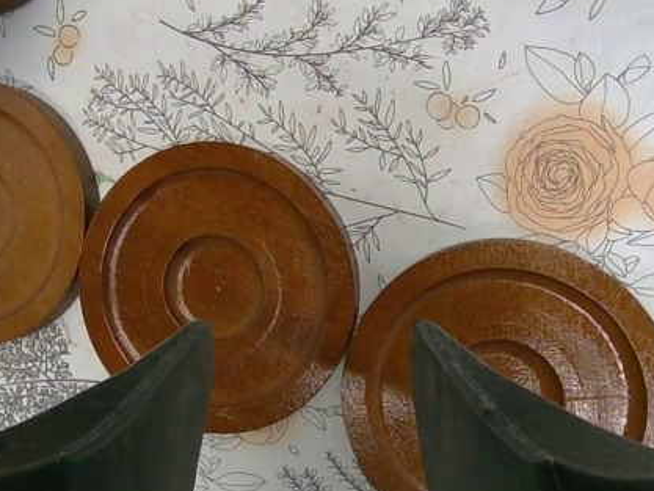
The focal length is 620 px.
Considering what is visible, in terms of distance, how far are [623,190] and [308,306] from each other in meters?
0.11

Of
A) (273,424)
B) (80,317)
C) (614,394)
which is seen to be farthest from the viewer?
(80,317)

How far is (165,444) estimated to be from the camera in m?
0.10

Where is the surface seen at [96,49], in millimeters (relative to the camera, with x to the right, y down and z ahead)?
(-92, -78, 244)

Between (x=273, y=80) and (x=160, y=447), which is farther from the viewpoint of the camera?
(x=273, y=80)

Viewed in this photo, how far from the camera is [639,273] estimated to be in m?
0.21

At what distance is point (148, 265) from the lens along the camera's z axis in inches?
9.32

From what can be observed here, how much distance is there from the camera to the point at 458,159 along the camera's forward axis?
216mm

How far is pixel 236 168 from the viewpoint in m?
0.22

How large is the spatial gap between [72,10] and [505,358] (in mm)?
213

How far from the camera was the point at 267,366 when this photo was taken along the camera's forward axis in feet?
0.75

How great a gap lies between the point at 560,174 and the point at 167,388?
0.16 meters

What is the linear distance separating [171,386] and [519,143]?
0.15m

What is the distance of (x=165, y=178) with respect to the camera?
0.23 metres

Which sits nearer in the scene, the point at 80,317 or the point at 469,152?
the point at 469,152

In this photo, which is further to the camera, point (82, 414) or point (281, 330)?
point (281, 330)

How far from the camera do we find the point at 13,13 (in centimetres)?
25.1

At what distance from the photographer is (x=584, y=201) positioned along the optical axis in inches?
8.20

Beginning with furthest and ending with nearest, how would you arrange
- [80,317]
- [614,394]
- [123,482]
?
1. [80,317]
2. [614,394]
3. [123,482]

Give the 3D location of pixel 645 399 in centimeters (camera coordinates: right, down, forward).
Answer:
(10.3, 5.0, 19.8)

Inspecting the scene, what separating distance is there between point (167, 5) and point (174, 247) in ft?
0.30

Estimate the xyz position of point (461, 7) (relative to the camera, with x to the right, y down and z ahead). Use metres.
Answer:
(0.046, -0.082, 0.213)

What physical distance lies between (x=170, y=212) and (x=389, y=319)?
0.09 metres
